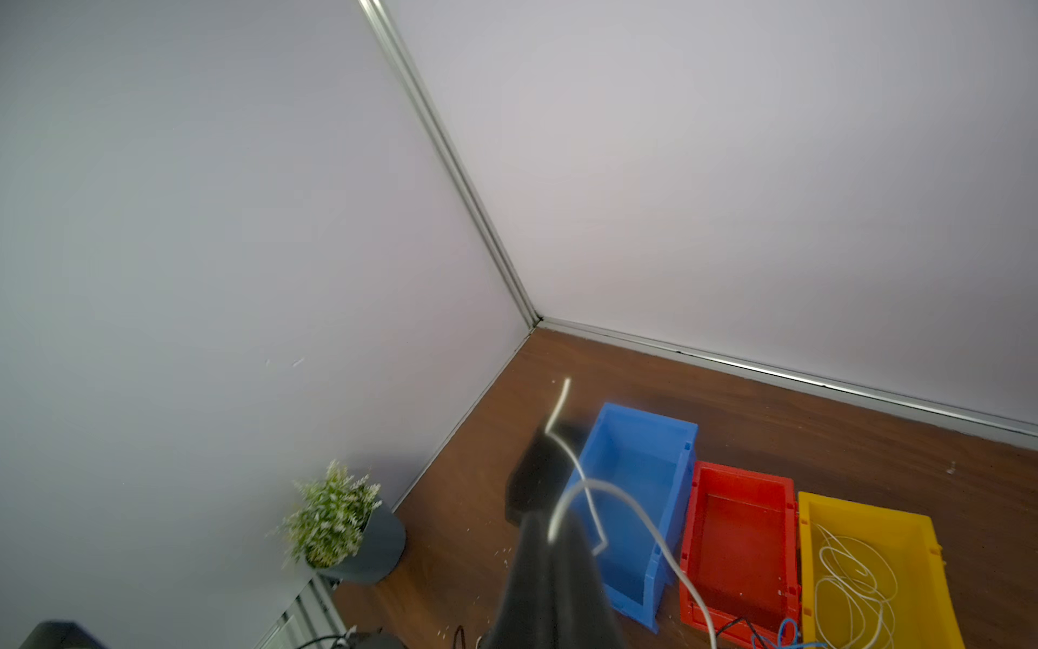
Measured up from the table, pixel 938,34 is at 48.4 cm.
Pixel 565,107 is 50.6 cm above the table.
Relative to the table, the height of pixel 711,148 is 41.9 cm.
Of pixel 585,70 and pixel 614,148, pixel 585,70 is higher.
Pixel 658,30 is 55.4 cm above the table.
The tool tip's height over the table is 51.9 cm.
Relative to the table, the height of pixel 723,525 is 0.0 cm.
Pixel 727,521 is 0.0 cm above the table.
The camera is 61.1 cm above the table.
